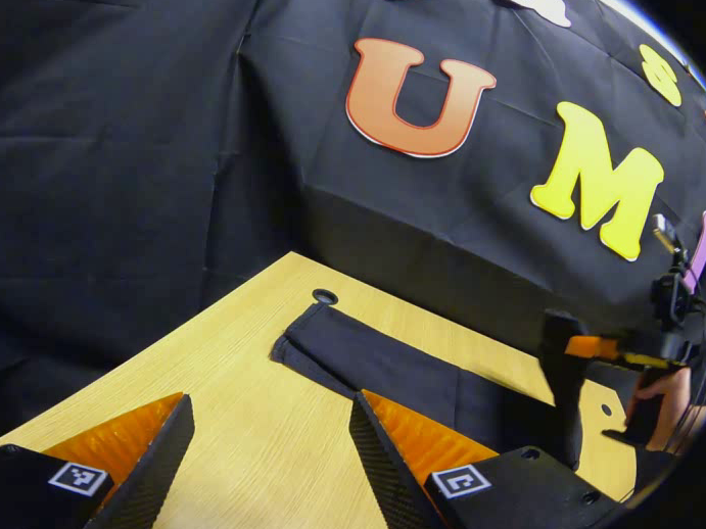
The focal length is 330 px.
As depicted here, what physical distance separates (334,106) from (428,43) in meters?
0.293

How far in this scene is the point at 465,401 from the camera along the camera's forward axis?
447 mm

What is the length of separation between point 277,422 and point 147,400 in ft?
0.453

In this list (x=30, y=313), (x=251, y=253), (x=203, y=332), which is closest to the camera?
(x=203, y=332)

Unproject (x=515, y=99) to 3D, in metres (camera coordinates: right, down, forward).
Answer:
(0.382, -0.401, 0.571)

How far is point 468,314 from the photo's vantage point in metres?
0.728

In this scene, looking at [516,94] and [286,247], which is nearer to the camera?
[516,94]

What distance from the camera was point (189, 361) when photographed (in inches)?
12.85

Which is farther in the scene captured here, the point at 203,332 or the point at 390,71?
the point at 390,71

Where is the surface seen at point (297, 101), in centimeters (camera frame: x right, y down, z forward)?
(-10.4, -41.6, 64.4)

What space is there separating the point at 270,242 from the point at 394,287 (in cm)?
33.7

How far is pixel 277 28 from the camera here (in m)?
0.569

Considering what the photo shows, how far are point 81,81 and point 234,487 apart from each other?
780mm

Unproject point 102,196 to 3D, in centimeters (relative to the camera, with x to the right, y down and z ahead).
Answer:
(-51.0, -17.0, 52.0)

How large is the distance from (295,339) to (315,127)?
0.519m

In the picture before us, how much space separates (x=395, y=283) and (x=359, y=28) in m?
0.697

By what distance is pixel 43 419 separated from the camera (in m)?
0.157

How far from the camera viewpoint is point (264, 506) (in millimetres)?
198

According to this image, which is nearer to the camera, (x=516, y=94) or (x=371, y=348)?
(x=371, y=348)

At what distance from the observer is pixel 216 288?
33.28 inches

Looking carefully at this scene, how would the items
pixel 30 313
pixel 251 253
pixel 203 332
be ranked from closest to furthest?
1. pixel 203 332
2. pixel 30 313
3. pixel 251 253

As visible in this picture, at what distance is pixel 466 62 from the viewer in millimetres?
565

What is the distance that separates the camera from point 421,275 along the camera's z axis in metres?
0.721
